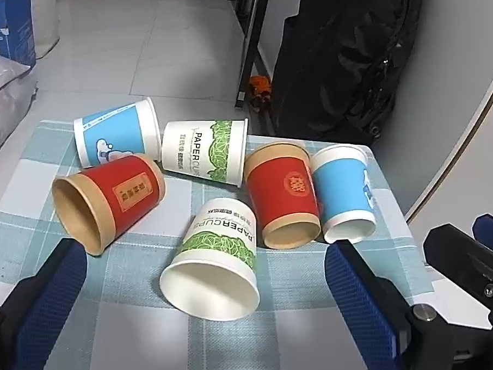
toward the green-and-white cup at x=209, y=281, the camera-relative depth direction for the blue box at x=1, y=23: closer
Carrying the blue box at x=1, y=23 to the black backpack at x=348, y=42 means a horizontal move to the right in the frame.
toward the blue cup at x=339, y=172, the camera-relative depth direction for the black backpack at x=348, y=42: closer
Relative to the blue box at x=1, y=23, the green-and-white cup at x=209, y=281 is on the right in the image.
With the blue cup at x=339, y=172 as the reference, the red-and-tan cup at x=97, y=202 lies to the left in the picture.
